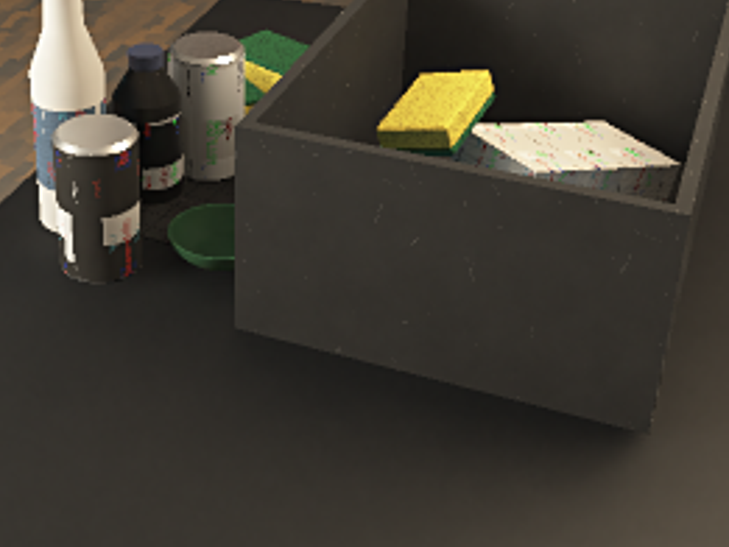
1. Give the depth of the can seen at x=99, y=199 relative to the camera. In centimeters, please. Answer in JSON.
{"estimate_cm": 97.9}
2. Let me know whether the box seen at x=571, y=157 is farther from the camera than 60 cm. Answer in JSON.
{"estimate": true}
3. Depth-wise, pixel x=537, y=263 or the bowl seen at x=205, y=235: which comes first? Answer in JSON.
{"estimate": "pixel x=537, y=263"}
